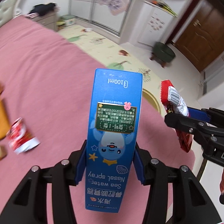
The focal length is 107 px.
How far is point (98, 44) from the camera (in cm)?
107.7
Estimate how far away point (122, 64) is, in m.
1.019
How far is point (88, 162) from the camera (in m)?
0.096
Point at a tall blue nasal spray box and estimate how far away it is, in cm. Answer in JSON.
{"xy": [113, 131], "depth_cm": 9.5}
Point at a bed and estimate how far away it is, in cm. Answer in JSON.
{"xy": [40, 77], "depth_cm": 24.8}
